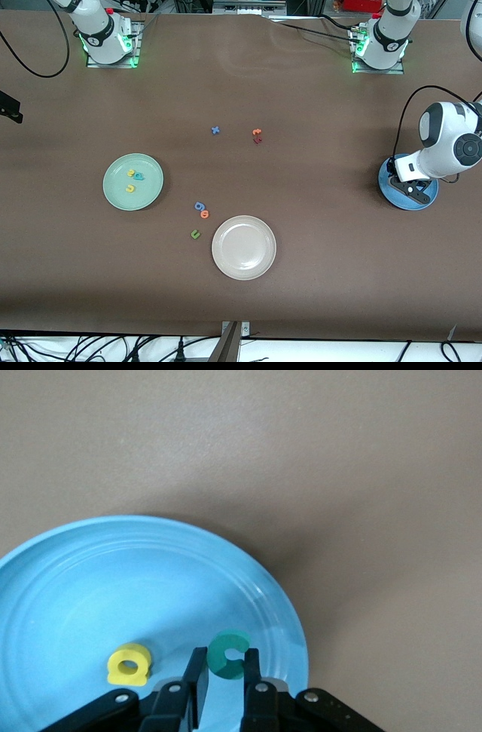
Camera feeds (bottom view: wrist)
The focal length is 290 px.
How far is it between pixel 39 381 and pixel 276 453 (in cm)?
13.0

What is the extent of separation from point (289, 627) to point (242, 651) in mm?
37

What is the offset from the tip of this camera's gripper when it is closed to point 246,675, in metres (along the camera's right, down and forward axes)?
(0.011, -0.008, -0.034)

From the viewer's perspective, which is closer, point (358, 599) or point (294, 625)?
point (294, 625)

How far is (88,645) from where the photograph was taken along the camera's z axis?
177 mm

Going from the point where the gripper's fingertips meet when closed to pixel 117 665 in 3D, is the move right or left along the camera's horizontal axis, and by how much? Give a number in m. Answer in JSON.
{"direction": "left", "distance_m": 0.066}

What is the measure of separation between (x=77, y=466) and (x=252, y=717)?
15.4cm

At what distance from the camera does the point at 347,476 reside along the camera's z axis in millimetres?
178

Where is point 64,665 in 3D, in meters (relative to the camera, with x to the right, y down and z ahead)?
(-0.110, 0.068, 0.178)

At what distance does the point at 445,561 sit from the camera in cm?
19.6

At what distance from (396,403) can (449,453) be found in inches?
1.87

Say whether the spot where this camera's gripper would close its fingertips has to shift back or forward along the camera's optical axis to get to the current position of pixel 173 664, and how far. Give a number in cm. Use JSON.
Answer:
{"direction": "forward", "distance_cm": 2.0}

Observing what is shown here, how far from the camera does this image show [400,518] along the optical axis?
0.187 m

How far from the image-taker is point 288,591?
7.46 inches

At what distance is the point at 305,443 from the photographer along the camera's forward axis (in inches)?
6.73

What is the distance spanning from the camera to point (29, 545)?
5.67 inches

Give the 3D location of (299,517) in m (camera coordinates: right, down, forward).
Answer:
(0.034, -0.023, 0.180)

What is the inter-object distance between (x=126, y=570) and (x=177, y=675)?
75 millimetres

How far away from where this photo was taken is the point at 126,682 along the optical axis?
0.178 metres

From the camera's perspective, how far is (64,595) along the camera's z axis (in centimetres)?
16.8

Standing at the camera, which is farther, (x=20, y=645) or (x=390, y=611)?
(x=390, y=611)

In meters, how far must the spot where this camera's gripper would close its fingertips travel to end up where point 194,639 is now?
0.028

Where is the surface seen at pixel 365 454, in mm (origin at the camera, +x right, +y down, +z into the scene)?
(74, -60, 176)

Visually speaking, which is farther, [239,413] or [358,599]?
[358,599]

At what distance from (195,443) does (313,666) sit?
16.5 centimetres
